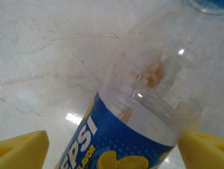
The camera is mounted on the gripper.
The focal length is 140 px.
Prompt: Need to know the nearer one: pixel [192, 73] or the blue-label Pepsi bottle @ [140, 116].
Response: blue-label Pepsi bottle @ [140, 116]

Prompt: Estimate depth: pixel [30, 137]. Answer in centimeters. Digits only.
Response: 7.9

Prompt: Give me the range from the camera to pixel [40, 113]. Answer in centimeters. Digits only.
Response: 14.6

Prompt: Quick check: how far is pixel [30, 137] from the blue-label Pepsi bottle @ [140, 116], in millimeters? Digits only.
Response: 64

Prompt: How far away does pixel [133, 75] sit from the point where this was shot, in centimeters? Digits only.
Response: 11.7

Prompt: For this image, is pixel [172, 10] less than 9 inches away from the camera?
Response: Yes.

